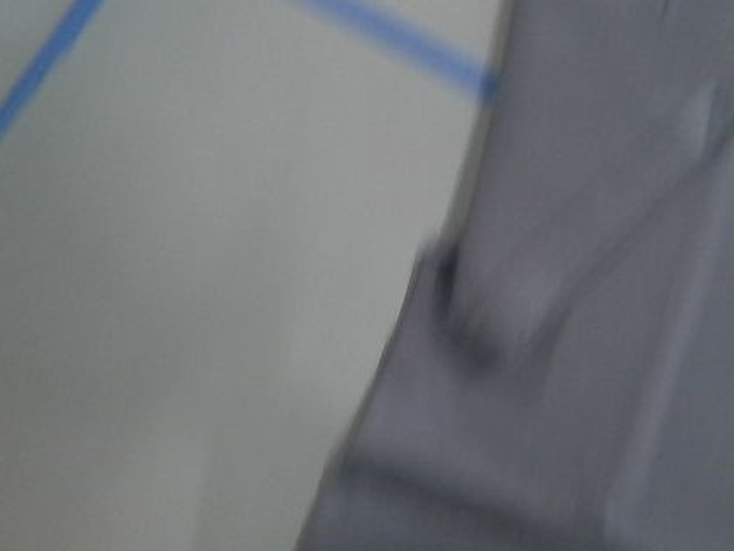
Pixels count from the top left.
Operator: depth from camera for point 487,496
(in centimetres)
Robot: Approximately 28.3 cm
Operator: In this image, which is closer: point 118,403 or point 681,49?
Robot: Point 118,403
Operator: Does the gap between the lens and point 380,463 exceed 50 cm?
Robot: No
